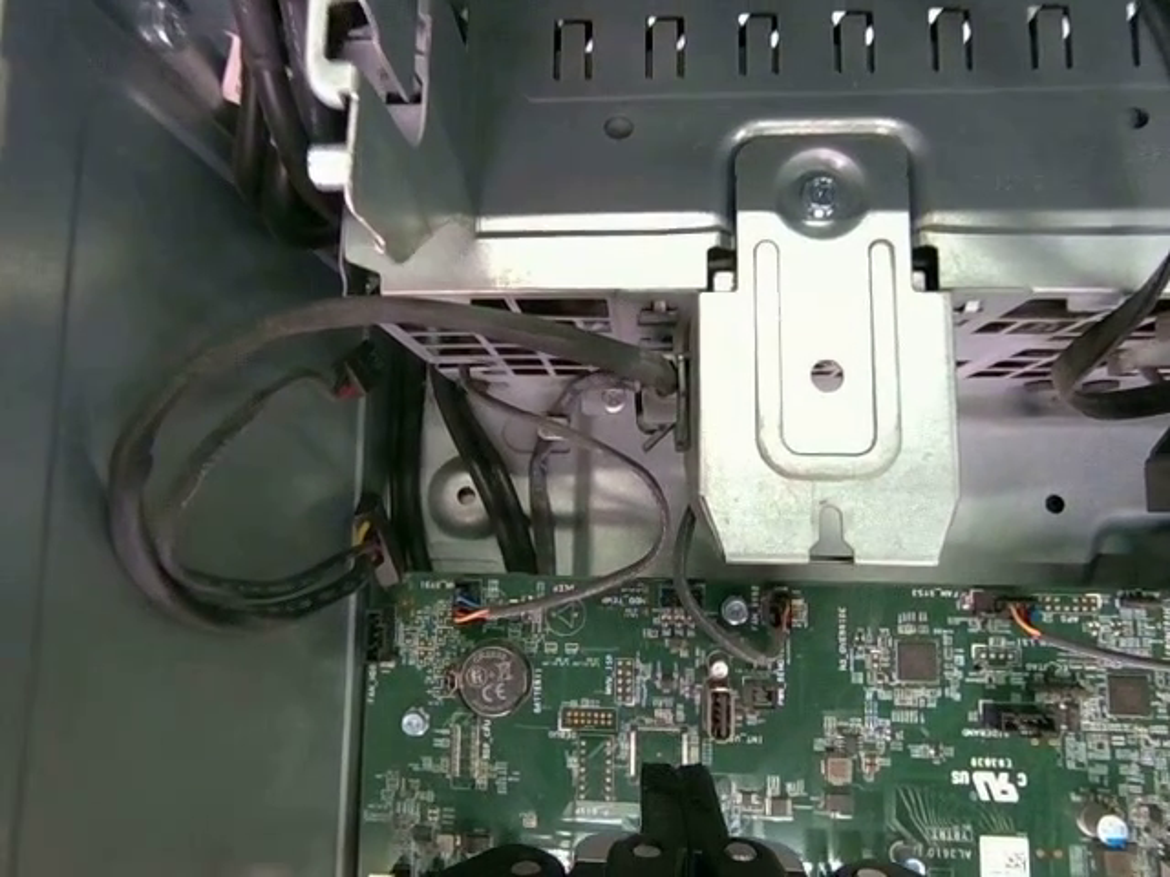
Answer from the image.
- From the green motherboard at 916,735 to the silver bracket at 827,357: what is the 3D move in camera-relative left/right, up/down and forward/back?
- 1.9 inches left, 3.9 inches up, 2.7 inches back
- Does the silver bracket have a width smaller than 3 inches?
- Yes
